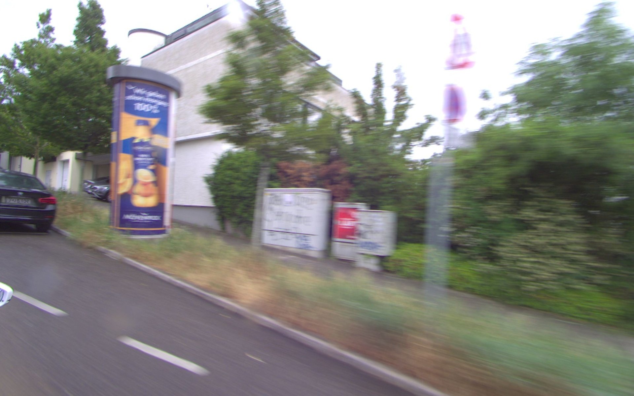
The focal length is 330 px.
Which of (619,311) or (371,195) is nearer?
(619,311)

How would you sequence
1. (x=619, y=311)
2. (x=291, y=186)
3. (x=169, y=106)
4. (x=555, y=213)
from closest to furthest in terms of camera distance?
(x=619, y=311) < (x=555, y=213) < (x=169, y=106) < (x=291, y=186)

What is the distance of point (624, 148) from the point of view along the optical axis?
5715 mm

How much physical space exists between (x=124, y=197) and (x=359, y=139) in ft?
19.3

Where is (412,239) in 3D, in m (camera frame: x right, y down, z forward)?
(2.39, 0.81, 8.27)

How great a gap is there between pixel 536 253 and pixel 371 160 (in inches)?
165

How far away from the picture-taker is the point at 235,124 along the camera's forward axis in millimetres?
5460

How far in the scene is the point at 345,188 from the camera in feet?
28.7

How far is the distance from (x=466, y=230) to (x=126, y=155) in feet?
25.7

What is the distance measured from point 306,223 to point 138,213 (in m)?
4.07

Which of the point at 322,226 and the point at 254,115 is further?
the point at 322,226

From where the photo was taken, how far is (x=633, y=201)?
623cm

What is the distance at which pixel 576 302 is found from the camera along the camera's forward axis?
5644 mm

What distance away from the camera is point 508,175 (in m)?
6.15

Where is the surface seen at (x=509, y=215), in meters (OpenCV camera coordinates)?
(4.20, 0.18, 7.16)

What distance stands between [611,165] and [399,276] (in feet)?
13.7

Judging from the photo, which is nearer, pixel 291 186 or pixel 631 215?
pixel 631 215

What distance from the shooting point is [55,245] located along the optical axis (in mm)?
7173

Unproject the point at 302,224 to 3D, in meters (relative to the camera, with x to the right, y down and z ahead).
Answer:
(-0.43, 0.46, 8.86)

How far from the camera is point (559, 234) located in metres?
6.06

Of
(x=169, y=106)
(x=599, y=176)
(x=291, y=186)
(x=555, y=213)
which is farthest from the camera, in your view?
(x=291, y=186)

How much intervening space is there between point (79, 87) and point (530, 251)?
41.7 feet

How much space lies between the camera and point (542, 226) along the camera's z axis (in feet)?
20.3
